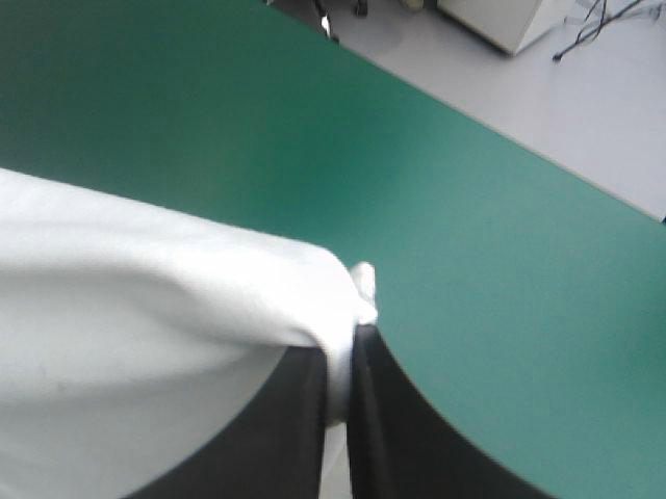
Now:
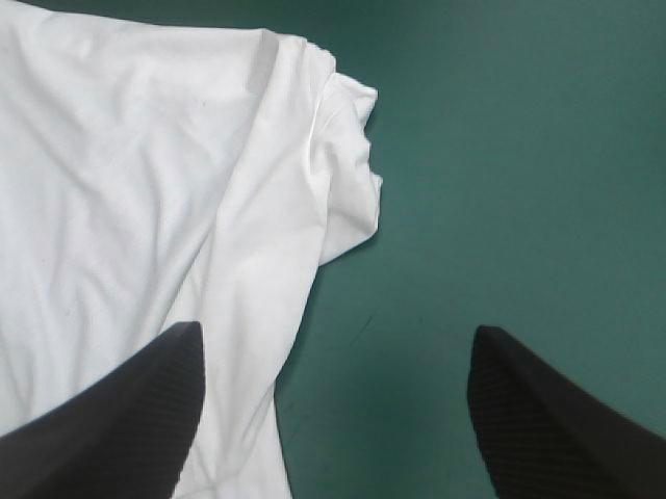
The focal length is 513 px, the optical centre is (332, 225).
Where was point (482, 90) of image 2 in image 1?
[511, 270]
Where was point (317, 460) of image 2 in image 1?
out of view
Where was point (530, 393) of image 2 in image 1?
on the gripper
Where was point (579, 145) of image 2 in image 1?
[575, 327]
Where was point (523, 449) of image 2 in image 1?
on the gripper
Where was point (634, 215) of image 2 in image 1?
[609, 388]
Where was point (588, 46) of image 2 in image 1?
[586, 260]
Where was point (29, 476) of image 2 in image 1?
on the gripper
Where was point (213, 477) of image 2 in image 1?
out of view
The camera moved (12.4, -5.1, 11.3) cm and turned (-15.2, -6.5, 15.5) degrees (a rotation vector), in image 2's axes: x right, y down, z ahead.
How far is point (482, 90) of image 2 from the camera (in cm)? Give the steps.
Same point in image 1: (511, 270)
Lens distortion: small
Without the rotation = (511, 270) rotated by (15.2, 6.5, -15.5) degrees = (571, 71)
Disparity in x = 571 - 482 = 89 px
Pixels from centre = 571 - 332 = 239 px
Depth = (focal length * move right - pixels from centre * move ahead) / disparity = (513 * 12.4 - 239 * 11.3) / 89 = (6361.2 - 2700.7) / 89 = 3660.5 / 89 = 41.1 cm
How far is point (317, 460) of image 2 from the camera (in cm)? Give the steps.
Same point in image 1: out of view, so can't triangulate
Depth by eye ≈ 35.1 cm
